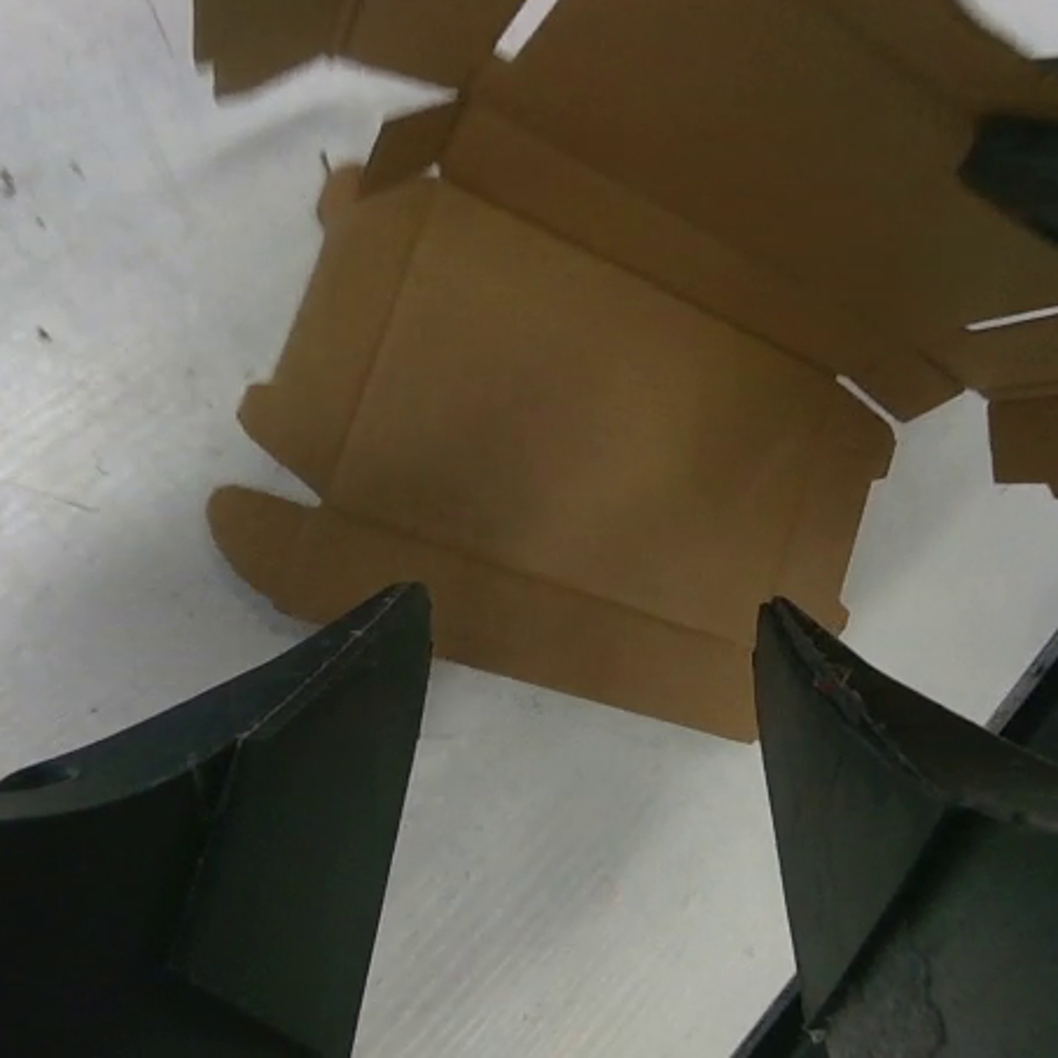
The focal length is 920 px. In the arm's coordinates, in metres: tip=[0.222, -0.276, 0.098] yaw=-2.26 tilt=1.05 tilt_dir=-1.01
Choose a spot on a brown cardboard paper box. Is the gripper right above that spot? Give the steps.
Brown cardboard paper box: at (559, 405)
Going straight down, the gripper lands at: (452, 601)
Error right in the image ≈ 0.024 m
Error up in the image ≈ 0.047 m
Image right, in the arm's axes = (cos(yaw), sin(yaw)) = (cos(-2.26), sin(-2.26)) = (-0.636, -0.772)
Image up, in the arm's axes = (-sin(yaw), cos(yaw)) = (0.772, -0.636)
Move = error right × image right + error up × image up = 0.024 × (-0.636, -0.772) + 0.047 × (0.772, -0.636) = (0.021, -0.048) m
Goal = tip + move = (0.222, -0.276) + (0.021, -0.048) = (0.243, -0.324) m
Length of the move = √(0.021² + (-0.048)²) = 0.052 m
Lined up (within 0.02 m)? 0.052 ≥ 0.02, so no
